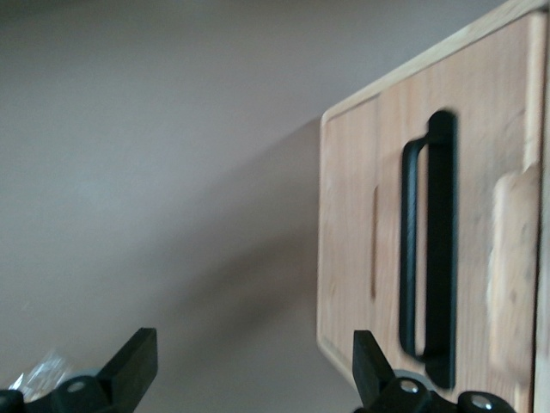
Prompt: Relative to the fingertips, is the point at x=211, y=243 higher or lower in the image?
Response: higher

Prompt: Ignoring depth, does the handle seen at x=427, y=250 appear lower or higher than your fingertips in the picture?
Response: higher

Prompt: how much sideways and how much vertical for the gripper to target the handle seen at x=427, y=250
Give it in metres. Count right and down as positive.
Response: (+0.126, -0.007)

